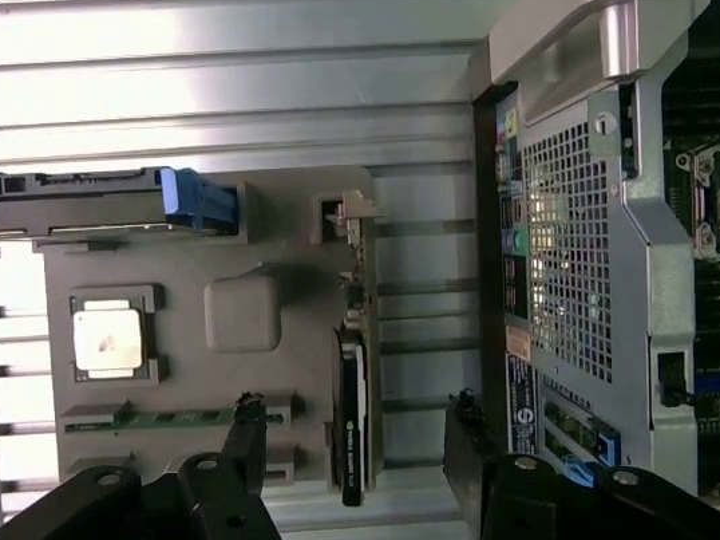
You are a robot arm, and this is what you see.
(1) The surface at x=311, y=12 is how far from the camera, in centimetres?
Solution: That's 34.3 centimetres.
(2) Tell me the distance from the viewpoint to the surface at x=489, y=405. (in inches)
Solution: 13.9 inches.
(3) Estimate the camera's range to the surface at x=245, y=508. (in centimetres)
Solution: Roughly 8.7 centimetres.
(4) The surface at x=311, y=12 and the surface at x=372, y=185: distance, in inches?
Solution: 4.8 inches or so.
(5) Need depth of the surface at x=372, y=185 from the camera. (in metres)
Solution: The depth is 0.352 metres.
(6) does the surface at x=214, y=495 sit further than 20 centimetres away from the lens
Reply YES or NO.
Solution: NO
